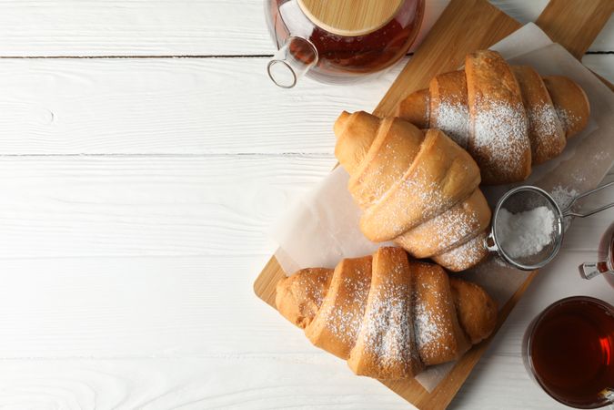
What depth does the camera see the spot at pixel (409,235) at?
22.4 inches
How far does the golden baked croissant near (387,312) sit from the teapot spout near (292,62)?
6.8 inches
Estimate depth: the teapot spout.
22.0 inches
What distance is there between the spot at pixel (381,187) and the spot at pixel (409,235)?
1.6 inches
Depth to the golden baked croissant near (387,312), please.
21.8 inches
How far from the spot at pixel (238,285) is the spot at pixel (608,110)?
11.5 inches
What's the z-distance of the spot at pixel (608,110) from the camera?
24.0 inches
